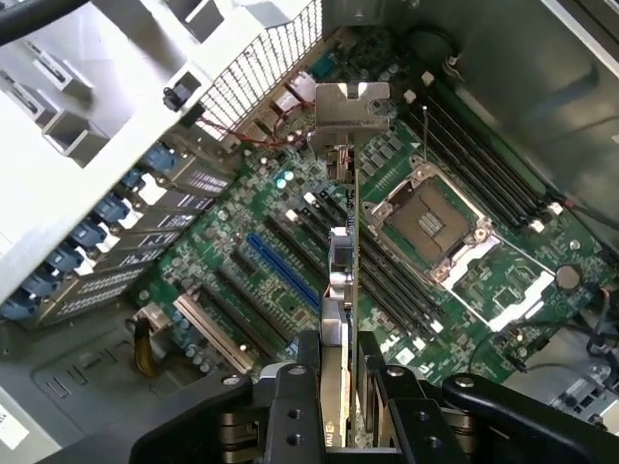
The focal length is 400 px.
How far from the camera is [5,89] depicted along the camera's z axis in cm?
34.7

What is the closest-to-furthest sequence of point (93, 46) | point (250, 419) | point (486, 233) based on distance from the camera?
point (250, 419) < point (486, 233) < point (93, 46)

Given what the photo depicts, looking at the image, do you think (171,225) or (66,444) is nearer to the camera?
(66,444)

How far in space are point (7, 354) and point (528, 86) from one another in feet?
1.16

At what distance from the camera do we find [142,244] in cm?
28.3

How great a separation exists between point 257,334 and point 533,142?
0.27 meters

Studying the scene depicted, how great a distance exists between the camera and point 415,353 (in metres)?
0.34

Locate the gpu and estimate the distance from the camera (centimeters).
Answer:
(345,253), 15.4 centimeters

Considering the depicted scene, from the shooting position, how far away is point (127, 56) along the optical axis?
353 millimetres

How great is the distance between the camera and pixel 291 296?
0.34 m

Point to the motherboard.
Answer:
(486, 284)

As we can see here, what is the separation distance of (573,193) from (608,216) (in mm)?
29

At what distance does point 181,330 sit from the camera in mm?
343

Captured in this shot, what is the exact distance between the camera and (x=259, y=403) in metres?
0.10

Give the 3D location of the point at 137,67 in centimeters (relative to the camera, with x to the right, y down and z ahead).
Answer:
(-15.6, -14.9, 35.3)

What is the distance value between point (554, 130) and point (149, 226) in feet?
0.93

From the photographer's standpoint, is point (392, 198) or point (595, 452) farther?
point (392, 198)

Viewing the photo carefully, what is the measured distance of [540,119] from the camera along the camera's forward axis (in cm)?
27.1

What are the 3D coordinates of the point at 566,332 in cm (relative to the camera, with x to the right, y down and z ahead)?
(22.3, 8.7, 34.0)
